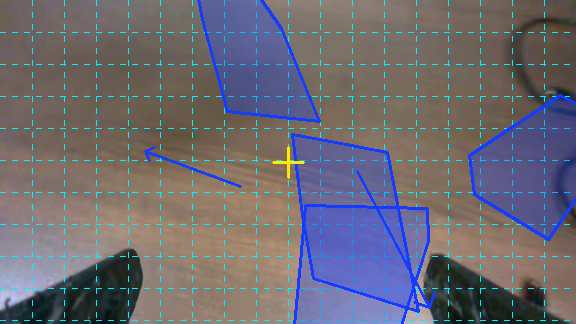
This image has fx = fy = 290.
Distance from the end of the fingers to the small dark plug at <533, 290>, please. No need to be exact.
Roughly 0.35 m
